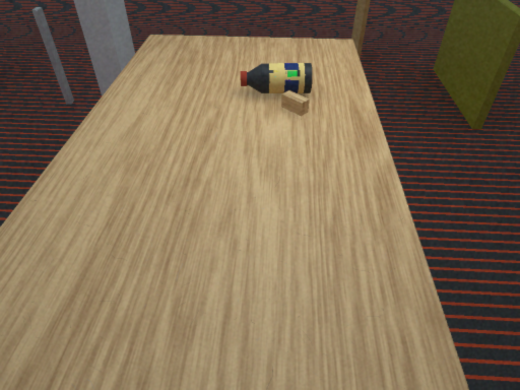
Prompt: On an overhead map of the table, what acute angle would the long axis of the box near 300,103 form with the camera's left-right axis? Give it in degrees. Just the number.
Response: 45

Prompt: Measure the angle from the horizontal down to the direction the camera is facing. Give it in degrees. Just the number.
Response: 42

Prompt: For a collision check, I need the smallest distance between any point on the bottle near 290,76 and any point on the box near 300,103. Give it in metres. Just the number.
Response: 0.02

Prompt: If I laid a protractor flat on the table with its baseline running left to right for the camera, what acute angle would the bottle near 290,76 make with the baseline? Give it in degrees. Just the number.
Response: 1

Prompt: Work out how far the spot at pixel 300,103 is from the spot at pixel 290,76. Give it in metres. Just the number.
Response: 0.08

